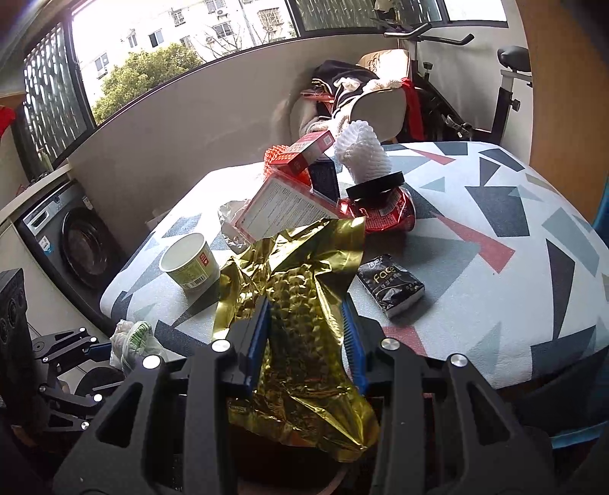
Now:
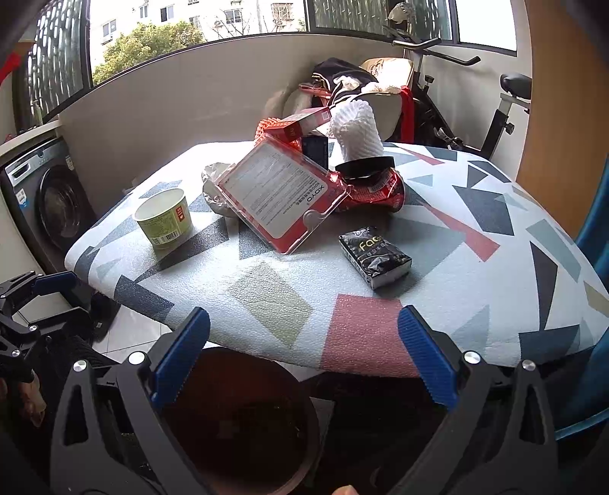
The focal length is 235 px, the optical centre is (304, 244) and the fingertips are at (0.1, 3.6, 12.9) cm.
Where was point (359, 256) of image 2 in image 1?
[374, 289]
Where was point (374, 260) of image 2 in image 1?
[388, 292]
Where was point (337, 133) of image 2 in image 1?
[341, 159]
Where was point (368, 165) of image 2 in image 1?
[377, 183]
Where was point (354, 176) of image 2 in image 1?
[365, 196]
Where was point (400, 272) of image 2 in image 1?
[413, 300]
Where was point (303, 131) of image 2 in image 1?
[308, 161]
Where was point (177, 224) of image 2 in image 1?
[203, 270]
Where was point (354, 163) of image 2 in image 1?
[362, 186]
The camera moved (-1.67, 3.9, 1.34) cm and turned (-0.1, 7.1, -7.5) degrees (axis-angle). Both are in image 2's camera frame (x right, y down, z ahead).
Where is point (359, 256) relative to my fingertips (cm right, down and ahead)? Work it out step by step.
In image 1: (374, 289)
Lens distortion: small
Corrected for the turn = (374, 289) rotated by (0.1, -7.1, 7.5) degrees = (337, 294)
Shift in y = 294 - 256 = 38 px
Pixels from centre = 294 - 244 = 50 px
Depth = (focal length * move down - pixels from centre * move ahead) / shift = (235 * 3.9 - 50 * 1.34) / 38 = (916.5 - 67) / 38 = 849.5 / 38 = 22.4 cm
Right of the camera = (x - centre x) * depth / focal length = (359 - 304) * 22.4 / 235 = 5.2 cm
Down from the camera = (y - centre y) * depth / focal length = (256 - 244) * 22.4 / 235 = 1.1 cm
Offset = (right, down, depth) - fingertips = (5.2, 1.1, 22.4) - (0.1, 3.6, 12.9) = (5.1, -2.5, 9.5) cm
Between the fingers? no
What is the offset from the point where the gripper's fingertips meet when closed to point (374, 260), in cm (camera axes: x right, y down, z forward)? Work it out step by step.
In image 1: (388, 292)
Lens distortion: too large to triangulate
Estimated depth: about 20.4 cm
Right of the camera: about 6.3 cm
Down from the camera: about 1.5 cm
Offset = (right, down, depth) - fingertips = (6.3, 1.5, 20.4) - (0.1, 3.6, 12.9) = (6.2, -2.1, 7.5) cm
Between the fingers? no
